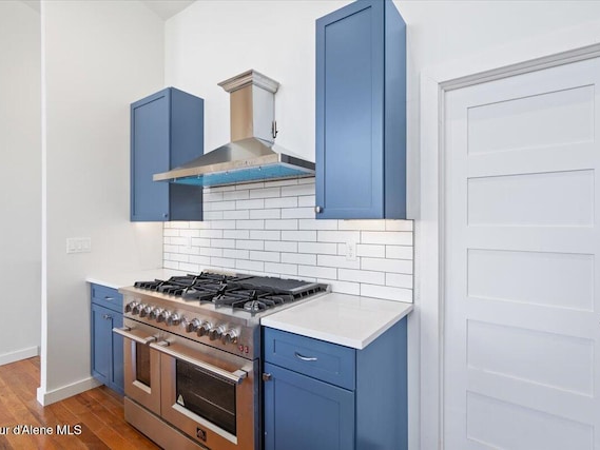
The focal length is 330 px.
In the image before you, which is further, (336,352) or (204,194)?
(204,194)

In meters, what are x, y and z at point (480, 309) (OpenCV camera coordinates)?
(0.94, 0.44, 1.70)

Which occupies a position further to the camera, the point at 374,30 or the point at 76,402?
the point at 76,402

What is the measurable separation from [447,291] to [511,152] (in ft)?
2.59

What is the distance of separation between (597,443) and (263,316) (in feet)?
5.21

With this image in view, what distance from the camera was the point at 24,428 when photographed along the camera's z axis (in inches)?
90.9

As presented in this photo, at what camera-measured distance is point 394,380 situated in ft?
5.64

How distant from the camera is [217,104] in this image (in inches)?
115

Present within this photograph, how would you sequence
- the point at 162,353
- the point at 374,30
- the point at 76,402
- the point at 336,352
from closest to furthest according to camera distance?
the point at 336,352, the point at 374,30, the point at 162,353, the point at 76,402

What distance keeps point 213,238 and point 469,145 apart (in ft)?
6.93

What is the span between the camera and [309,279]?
2.30m

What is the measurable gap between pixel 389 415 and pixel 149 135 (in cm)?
283

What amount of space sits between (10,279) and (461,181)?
4.24 m

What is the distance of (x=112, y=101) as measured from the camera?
9.99 feet

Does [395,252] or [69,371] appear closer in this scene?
[395,252]

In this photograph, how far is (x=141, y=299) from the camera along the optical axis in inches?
87.1

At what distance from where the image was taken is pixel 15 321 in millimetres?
3498

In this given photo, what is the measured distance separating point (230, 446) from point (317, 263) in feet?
3.71

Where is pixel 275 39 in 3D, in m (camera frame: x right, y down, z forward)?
(-0.18, -1.38, 2.48)

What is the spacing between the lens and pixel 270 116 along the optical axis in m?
2.45

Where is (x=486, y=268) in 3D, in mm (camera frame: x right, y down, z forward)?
(971, 225, 1692)

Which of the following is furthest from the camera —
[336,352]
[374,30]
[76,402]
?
[76,402]

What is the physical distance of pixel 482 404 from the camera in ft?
5.56
